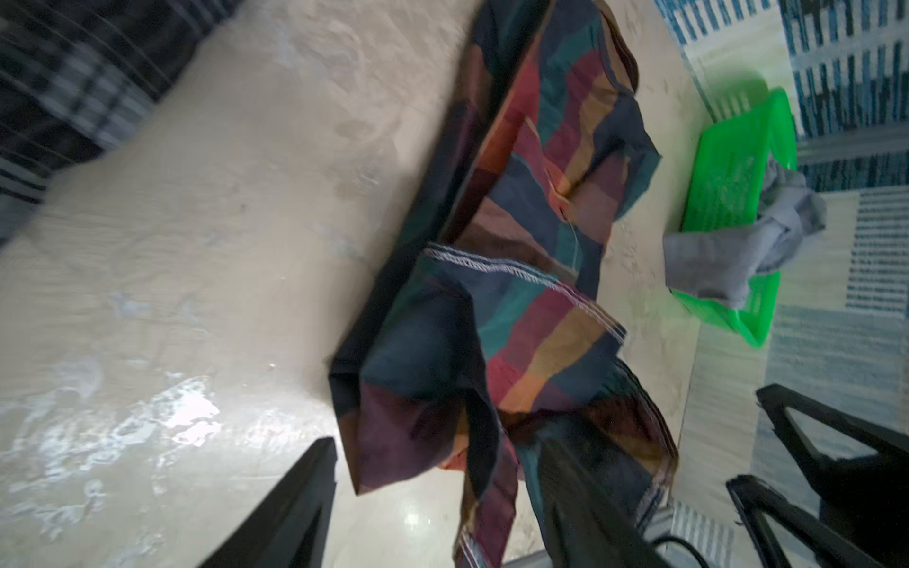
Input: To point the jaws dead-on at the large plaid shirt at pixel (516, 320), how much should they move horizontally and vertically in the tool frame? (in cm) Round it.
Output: 6 cm to the right, 5 cm down
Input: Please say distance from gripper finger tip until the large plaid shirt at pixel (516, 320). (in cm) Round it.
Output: 17 cm
